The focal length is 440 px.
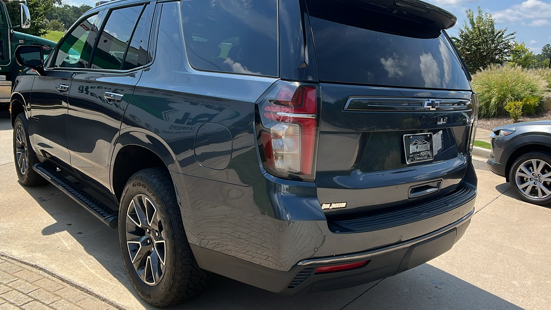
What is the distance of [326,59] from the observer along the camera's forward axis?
7.12 feet

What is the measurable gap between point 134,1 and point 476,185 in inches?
110

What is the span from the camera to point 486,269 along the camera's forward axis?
3715mm

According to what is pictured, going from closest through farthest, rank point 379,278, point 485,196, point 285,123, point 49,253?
point 285,123, point 379,278, point 49,253, point 485,196

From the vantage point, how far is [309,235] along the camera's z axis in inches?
81.2

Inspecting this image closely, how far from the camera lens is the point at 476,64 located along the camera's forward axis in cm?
2626

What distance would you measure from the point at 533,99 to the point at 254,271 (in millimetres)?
13228

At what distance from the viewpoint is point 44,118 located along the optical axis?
420 centimetres

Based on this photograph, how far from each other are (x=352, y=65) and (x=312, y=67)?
282 mm

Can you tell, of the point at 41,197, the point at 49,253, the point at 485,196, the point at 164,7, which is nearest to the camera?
the point at 164,7

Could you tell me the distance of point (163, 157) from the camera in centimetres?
256

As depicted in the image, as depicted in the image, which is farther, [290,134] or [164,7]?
[164,7]

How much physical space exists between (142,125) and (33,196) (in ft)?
9.85

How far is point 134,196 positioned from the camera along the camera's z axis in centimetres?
284

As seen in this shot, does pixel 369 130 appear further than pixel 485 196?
No

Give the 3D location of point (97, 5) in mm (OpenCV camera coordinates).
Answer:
(-1557, -1309, 3861)

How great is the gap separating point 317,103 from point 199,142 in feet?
2.22

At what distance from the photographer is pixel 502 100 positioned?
13.2 meters

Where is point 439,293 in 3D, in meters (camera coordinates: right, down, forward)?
(1.20, 1.01, 3.27)

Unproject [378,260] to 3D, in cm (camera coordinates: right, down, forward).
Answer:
(54, 55, 231)

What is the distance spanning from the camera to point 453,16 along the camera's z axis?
9.63 feet

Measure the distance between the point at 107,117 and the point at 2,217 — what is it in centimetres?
206
